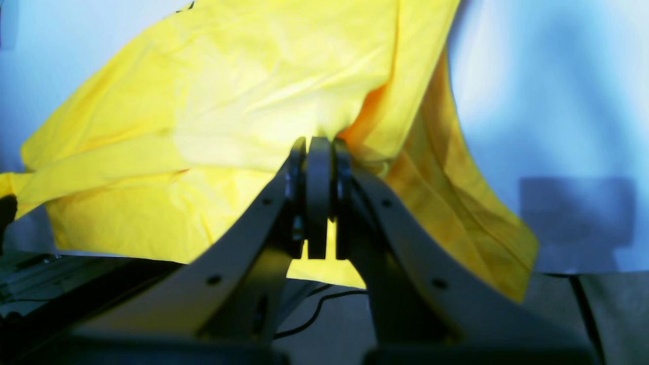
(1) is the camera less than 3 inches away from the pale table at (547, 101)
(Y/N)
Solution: N
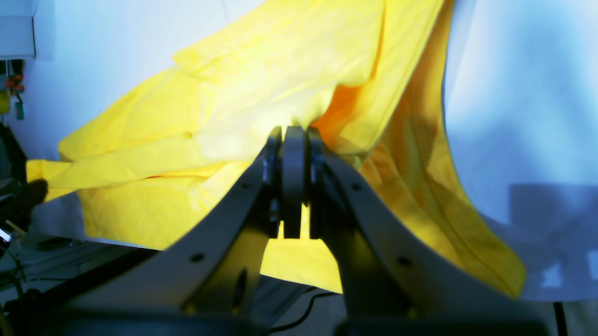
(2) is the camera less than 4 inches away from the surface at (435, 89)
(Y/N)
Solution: N
